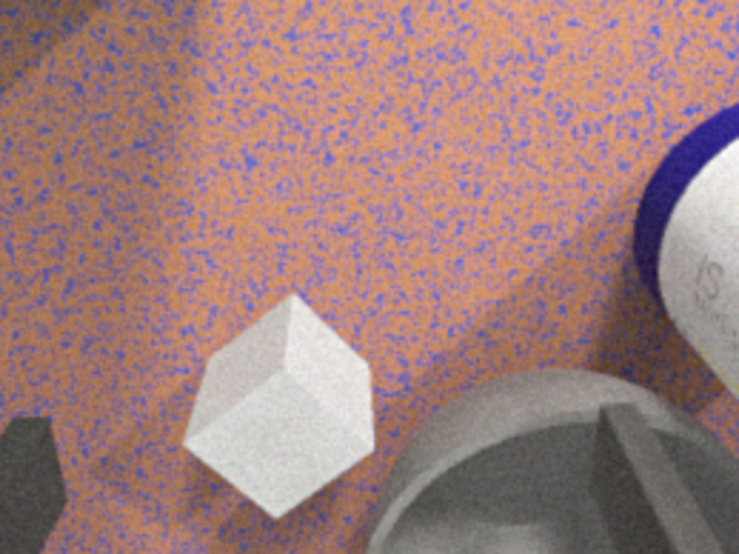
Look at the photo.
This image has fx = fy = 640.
(1) Does the camera see the cube located at 283,409 from a shorter distance than pixel 106,529? True or false?
Solution: True.
(2) Could you estimate how far the bowl located at 534,546 is from the camera? I need it in inches.
Solution: Along the camera's viewing axis, the bowl located at 534,546 is 8.1 in out.
(3) What depth would a depth sensor at the camera report for pixel 152,209? I need it in inches.
Solution: In camera coordinates, pixel 152,209 has a depth of 6.1 in.
(4) Which has the larger distance to the camera, pixel 526,469 or pixel 614,221?
Solution: Comparing how far pixel 526,469 and pixel 614,221 are from the camera, the farther is pixel 526,469.
(5) So how far away from us is pixel 674,267 in this picture? I need it in inches.
Solution: The z-distance from the camera to pixel 674,267 is 5.7 in.
